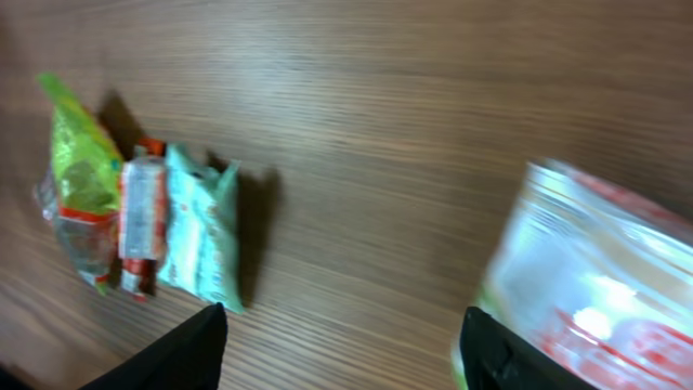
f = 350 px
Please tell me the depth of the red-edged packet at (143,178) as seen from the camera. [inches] Around 10.0 inches.
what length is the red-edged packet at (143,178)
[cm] Around 15.1 centimeters.
